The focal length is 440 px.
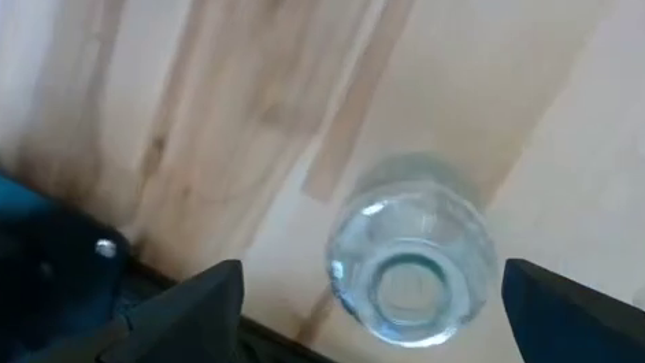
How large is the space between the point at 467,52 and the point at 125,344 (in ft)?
0.61

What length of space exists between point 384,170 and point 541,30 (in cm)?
9.4

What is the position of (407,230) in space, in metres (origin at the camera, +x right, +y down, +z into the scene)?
(0.028, 0.016, 0.145)

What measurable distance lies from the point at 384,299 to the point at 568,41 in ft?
0.47

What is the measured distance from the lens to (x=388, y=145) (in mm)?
219

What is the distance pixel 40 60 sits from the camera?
24.6 centimetres

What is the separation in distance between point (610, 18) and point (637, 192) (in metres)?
0.08

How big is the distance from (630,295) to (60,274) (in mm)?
297

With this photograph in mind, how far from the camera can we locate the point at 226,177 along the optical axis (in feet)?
0.79

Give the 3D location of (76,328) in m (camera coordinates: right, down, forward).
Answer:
(-0.137, 0.082, 0.247)

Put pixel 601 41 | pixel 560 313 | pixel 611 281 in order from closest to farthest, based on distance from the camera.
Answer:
pixel 560 313, pixel 601 41, pixel 611 281

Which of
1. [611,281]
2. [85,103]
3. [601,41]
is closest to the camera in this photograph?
[601,41]

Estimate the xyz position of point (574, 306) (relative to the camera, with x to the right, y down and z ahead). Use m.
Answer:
(0.045, 0.022, 0.077)

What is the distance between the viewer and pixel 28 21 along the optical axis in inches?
9.55

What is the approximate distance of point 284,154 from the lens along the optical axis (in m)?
0.23

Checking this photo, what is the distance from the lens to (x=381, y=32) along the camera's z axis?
208 millimetres

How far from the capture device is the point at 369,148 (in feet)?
0.73

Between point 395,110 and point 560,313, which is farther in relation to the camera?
point 395,110

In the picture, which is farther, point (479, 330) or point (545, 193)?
point (479, 330)

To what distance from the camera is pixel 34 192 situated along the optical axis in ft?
0.80

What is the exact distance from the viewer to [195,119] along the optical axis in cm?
23.6

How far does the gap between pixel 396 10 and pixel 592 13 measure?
8.4 cm

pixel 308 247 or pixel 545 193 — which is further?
pixel 308 247
